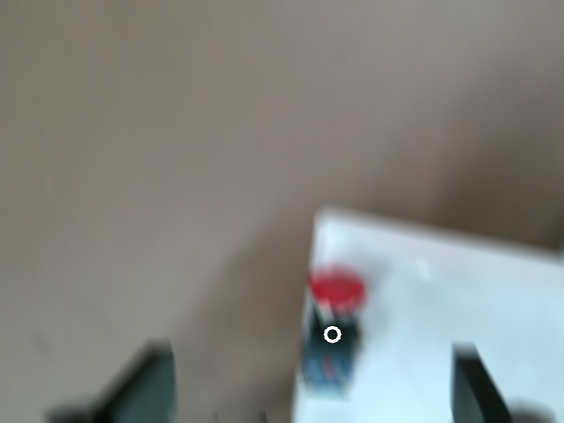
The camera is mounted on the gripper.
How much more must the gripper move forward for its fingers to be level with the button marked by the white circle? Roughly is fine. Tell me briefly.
15 centimeters in the pointing direction.
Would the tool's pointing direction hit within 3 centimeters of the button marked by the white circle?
No.
